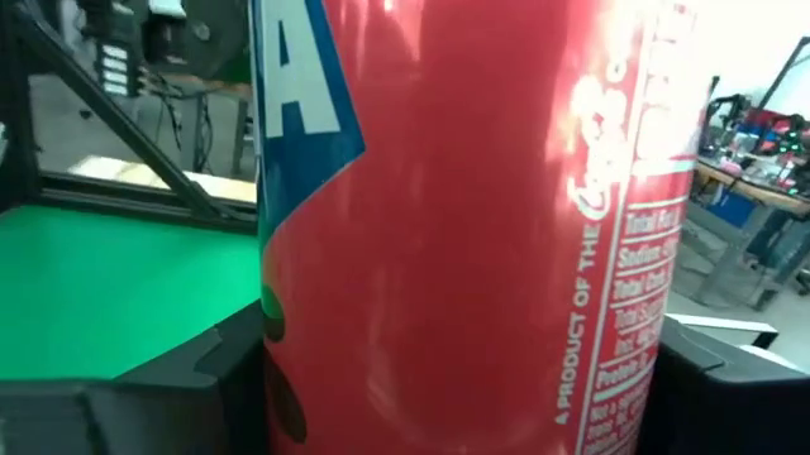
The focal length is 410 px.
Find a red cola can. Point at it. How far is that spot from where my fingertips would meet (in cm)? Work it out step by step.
Where the fingertips would meet: pixel (442, 296), depth ≈ 10.9 cm
Red cola can: pixel (476, 124), depth ≈ 4.7 cm
Ahead = object depth - fingertip depth = 4.7 - 10.9 = -6.2 cm
Right of the fingertips ≈ -0.2 cm
Down from the fingertips ≈ -3.0 cm
Total distance = √(ahead² + right² + down²) = √((-6.2)² + (-0.2)² + (-3.0)²) = 6.9 cm
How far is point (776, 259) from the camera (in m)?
2.88
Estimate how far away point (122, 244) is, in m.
0.51
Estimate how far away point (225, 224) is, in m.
0.58
